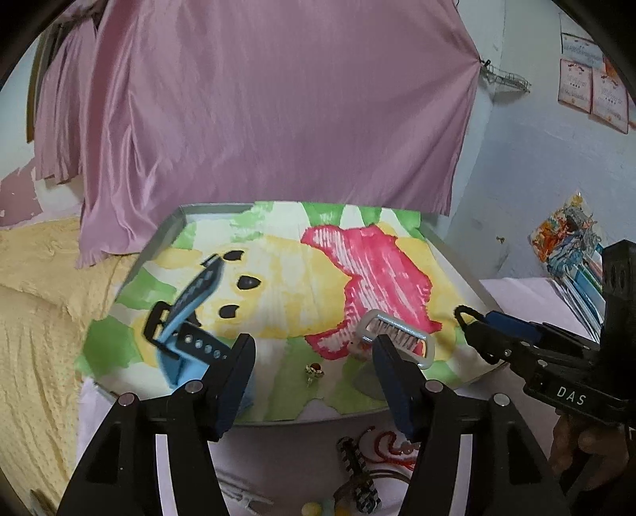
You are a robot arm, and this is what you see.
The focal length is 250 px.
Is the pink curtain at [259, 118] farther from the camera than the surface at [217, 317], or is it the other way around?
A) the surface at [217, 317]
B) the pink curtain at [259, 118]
B
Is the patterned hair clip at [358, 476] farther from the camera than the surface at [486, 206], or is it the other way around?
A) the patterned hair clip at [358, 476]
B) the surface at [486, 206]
B
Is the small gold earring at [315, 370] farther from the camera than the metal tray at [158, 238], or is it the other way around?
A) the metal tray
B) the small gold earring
A
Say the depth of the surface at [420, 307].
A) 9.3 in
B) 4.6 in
A
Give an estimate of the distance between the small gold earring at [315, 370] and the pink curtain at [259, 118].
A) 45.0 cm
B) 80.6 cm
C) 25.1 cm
B
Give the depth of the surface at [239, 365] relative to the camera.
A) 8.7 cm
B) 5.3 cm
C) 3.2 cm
A
